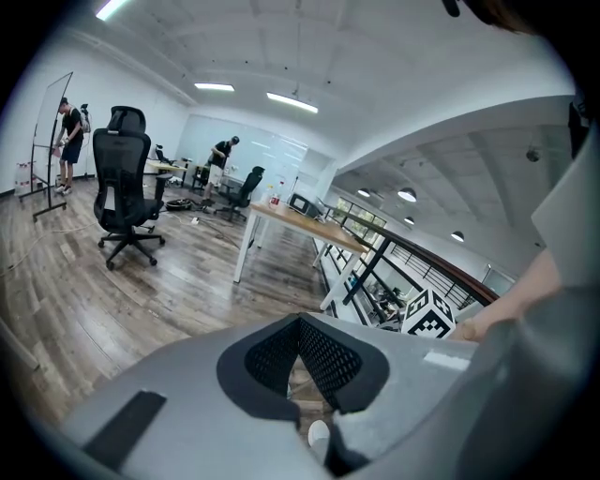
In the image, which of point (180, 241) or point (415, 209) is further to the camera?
point (415, 209)

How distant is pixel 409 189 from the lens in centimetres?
296.6

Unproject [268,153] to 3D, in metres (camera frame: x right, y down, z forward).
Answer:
(-0.932, -2.711, 3.881)

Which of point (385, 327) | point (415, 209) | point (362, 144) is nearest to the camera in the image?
point (385, 327)

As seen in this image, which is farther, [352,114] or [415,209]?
[415,209]

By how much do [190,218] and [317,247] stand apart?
2567 mm

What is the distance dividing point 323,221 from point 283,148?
143.04 inches

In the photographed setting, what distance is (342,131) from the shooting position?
3.560 meters

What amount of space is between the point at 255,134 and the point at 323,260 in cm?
422.9

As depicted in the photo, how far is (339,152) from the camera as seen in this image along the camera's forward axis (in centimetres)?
384.5

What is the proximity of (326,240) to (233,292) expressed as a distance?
92.5 cm

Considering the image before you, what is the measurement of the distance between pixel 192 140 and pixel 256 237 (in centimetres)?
457.2

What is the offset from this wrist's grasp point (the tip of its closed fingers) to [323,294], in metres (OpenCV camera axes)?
(0.298, 0.605, 1.569)

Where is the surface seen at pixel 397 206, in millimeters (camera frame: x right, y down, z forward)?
(4762, -1709, 6010)

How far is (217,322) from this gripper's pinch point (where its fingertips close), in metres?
1.062

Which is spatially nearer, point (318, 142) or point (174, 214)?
point (174, 214)

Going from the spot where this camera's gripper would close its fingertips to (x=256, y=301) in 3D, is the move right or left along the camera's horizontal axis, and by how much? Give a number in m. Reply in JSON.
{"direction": "left", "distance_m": 0.389}

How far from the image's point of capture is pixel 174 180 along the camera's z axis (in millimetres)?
3047

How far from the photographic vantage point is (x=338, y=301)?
1539 mm

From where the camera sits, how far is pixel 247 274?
1.469 meters

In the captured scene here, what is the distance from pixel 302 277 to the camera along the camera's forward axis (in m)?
1.848

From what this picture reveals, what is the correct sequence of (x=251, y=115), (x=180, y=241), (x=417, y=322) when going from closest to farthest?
(x=417, y=322), (x=180, y=241), (x=251, y=115)

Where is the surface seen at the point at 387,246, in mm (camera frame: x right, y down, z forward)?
(870, 43, 1264)

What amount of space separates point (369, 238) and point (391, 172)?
357.3 centimetres

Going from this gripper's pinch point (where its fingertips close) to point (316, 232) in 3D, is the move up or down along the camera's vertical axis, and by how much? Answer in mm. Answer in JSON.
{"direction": "up", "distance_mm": 128}

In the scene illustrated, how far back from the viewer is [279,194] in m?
1.127

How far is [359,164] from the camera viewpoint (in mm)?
2869
